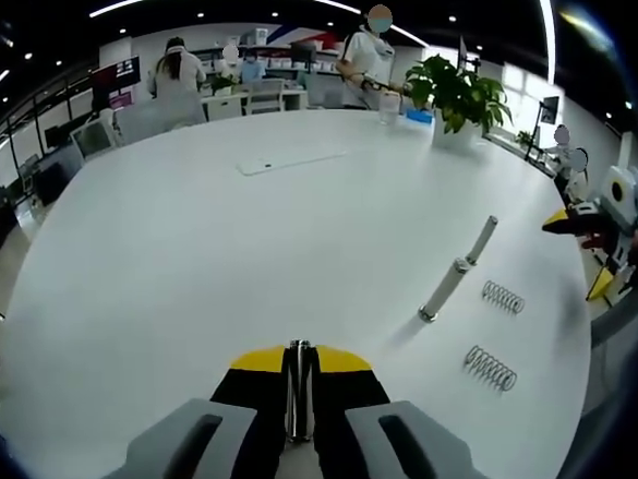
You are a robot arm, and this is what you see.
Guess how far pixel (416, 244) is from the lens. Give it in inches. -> About 9.3 inches
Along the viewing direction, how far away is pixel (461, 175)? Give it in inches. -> About 18.0 inches
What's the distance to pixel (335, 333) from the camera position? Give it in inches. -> About 6.0 inches
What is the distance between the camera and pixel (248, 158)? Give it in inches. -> About 15.9 inches
